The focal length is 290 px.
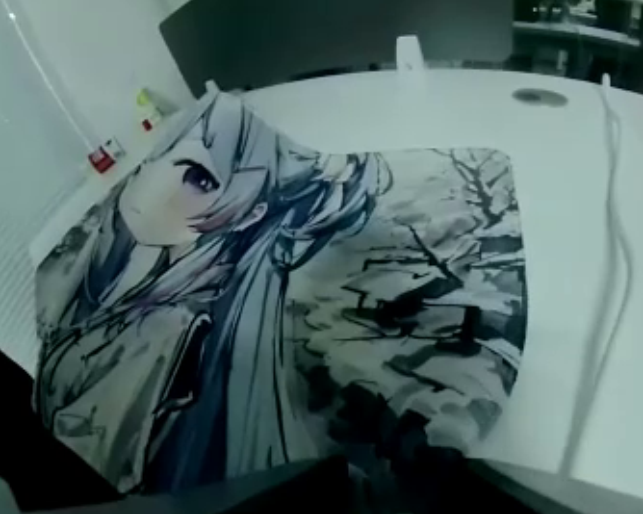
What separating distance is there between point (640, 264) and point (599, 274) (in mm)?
30

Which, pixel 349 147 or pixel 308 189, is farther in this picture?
pixel 349 147

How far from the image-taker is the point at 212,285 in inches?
8.11

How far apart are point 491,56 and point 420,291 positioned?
420 mm

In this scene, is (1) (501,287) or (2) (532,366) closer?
(2) (532,366)

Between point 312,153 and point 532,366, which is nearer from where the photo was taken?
point 532,366

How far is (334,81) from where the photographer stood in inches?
19.43

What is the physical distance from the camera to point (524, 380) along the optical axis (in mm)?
90

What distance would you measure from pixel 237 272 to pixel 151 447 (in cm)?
11.9

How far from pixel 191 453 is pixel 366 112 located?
35.8 centimetres

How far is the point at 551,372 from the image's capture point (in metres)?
0.087

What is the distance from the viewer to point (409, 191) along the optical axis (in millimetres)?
201

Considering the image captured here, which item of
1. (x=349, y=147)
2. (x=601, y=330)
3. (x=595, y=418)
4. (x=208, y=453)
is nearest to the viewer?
(x=595, y=418)

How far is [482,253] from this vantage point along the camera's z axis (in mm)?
142

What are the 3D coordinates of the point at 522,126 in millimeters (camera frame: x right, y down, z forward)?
(177, -133, 226)

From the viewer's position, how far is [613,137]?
180 mm

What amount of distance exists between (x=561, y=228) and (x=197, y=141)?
0.881ft

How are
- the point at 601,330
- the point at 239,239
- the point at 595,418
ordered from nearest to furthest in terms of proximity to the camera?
the point at 595,418 → the point at 601,330 → the point at 239,239

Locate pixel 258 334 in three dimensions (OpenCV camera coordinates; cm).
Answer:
(-3.5, 4.1, 16.1)

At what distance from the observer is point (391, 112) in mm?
316

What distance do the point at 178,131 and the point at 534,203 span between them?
270 mm

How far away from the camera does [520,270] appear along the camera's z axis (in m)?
0.126

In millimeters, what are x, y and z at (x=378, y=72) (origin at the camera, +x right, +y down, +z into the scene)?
(79, -317, 468)
